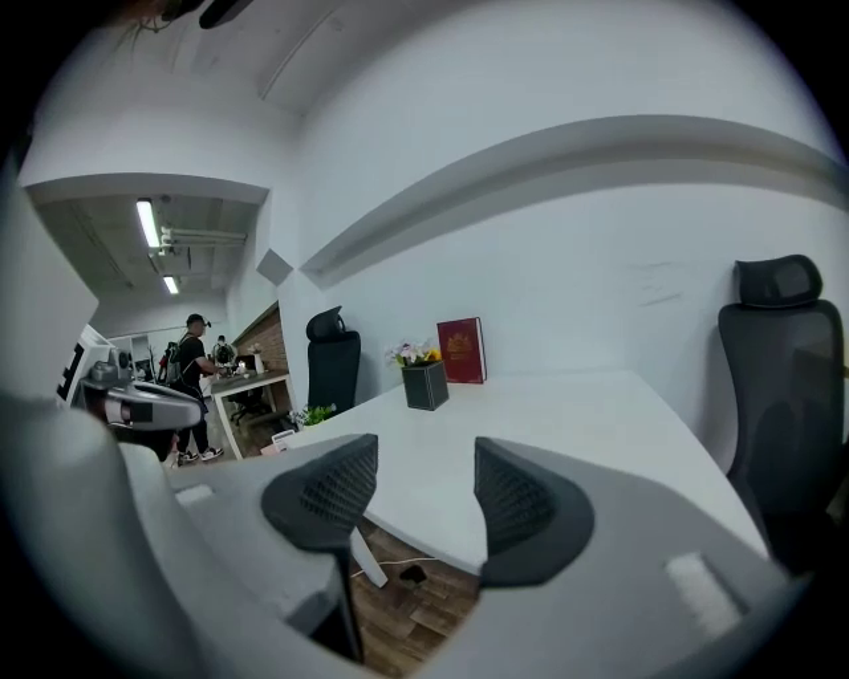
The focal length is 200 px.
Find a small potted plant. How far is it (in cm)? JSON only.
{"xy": [422, 369], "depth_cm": 50.1}
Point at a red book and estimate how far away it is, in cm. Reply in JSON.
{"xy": [460, 338], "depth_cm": 67.0}
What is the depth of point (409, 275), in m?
0.859
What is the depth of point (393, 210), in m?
0.750
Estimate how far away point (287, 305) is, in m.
1.239
